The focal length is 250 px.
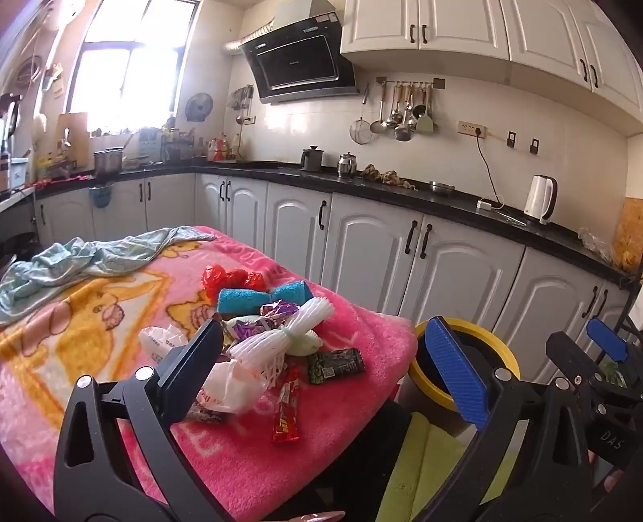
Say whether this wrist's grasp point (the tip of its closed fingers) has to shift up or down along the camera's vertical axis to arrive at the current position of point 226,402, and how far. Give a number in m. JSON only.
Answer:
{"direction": "down", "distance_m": 0.105}

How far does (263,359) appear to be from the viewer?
0.255m

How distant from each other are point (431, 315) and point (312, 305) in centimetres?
75.8

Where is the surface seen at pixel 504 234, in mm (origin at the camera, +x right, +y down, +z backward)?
(599, -69, -644)

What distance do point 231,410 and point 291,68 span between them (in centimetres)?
190.2

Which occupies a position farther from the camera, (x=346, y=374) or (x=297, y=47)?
(x=297, y=47)

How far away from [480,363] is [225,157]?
226.9 cm

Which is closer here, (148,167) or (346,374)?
(346,374)

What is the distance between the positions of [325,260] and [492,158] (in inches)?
41.53

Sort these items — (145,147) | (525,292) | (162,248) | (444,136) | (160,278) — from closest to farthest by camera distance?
(160,278) < (162,248) < (525,292) < (444,136) < (145,147)

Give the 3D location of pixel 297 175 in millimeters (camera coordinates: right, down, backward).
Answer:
(-107, -367, -1096)

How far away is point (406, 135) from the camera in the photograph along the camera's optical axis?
4.169ft

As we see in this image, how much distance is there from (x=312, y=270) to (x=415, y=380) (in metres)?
0.868

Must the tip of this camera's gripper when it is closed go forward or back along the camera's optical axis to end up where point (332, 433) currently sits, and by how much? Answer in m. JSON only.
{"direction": "forward", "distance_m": 0.088}

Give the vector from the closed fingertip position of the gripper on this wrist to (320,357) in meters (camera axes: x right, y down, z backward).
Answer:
(0.000, 0.102, -0.184)

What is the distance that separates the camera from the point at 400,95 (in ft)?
3.951

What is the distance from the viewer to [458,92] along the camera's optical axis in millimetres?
1010

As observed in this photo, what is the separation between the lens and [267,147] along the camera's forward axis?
1916mm

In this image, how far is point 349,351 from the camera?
13.11 inches

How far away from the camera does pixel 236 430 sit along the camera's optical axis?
20.3 centimetres

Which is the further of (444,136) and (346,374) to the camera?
(444,136)

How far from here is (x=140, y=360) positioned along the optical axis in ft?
0.831

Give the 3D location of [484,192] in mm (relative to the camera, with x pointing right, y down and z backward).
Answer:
(881, -339, -1092)

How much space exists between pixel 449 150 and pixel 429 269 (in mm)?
764

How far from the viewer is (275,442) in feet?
0.651

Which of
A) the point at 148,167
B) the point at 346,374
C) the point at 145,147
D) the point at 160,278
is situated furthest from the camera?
the point at 145,147

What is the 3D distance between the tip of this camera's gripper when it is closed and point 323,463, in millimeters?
191
